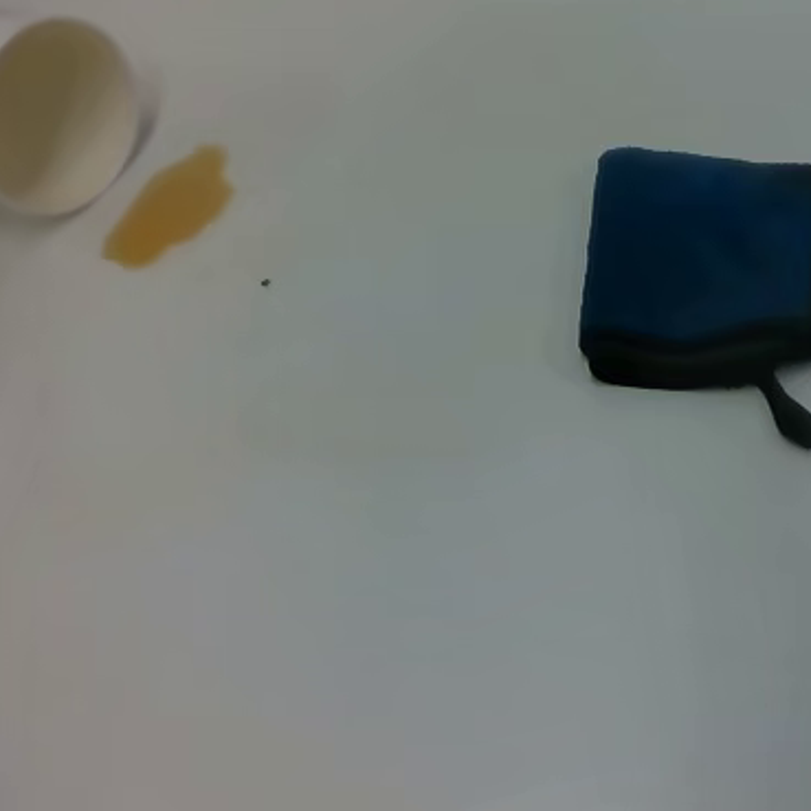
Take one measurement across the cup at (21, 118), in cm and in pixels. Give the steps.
True size ≈ 8.5 cm
Endpoints: (11, 207), (34, 19)
Size in pixels = √((34 - 11)² + (207 - 19)²) = 189 px
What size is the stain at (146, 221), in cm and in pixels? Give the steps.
True size ≈ 6.3 cm
Endpoints: (104, 247), (223, 176)
Size in pixels = √((223 - 104)² + (247 - 176)²) = 139 px
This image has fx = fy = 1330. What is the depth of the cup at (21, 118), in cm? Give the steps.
Depth = focal length · true size / size in pixels = 1330 · 8.5 / 189 = 59.8 cm
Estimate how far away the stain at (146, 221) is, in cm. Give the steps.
Depth = focal length · true size / size in pixels = 1330 · 6.3 / 139 = 60.3 cm
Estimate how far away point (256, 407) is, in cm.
57.0
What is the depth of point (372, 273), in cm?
60.5
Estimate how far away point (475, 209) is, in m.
0.623
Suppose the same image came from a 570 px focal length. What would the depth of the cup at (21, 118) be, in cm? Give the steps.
Depth = focal length · true size / size in pixels = 570 · 8.5 / 189 = 25.6 cm
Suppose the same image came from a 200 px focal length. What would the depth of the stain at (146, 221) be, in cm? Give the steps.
Depth = focal length · true size / size in pixels = 200 · 6.3 / 139 = 9.1 cm
